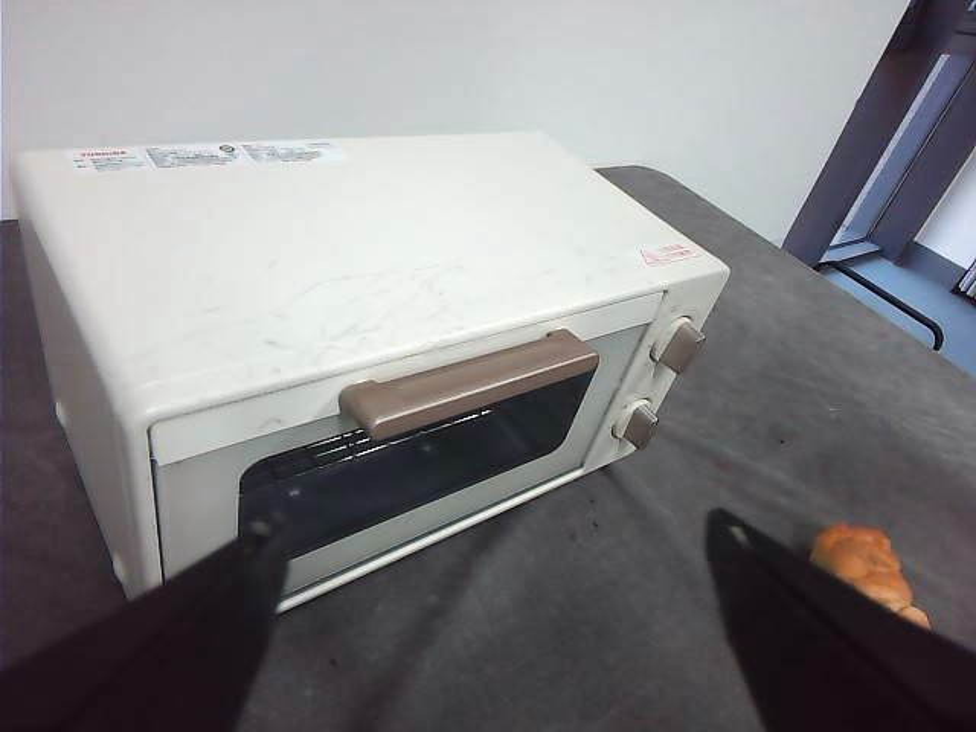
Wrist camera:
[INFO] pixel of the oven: 353,321
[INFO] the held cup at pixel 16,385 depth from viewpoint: no held cup visible
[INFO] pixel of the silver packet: no silver packet in this image
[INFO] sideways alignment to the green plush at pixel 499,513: green plush not found
